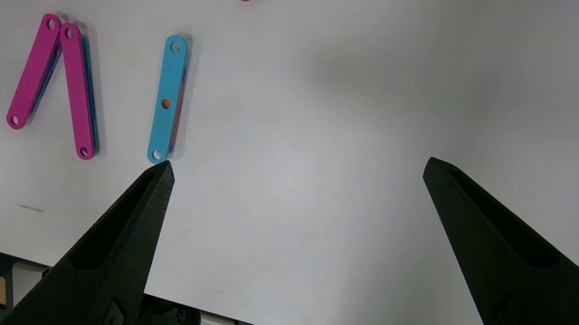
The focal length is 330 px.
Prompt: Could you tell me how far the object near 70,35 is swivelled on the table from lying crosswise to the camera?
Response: 89 deg.

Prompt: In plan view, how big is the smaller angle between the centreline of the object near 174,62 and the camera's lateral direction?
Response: 73 deg.

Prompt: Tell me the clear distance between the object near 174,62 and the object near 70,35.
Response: 0.063 m.

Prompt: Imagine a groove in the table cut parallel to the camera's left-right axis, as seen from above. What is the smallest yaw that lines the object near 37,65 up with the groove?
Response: 53 deg.

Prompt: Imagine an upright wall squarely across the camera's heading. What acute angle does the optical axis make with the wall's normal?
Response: 75 deg.

